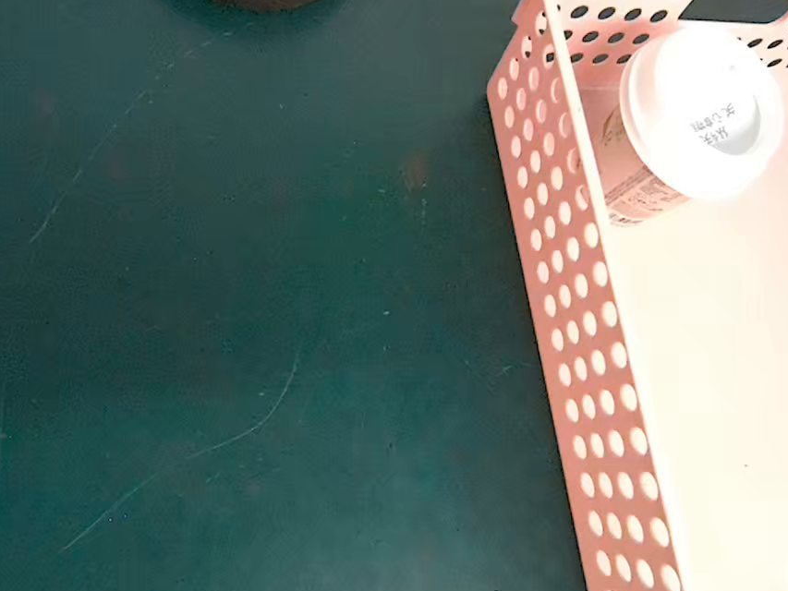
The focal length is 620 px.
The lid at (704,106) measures 0.068 metres across.
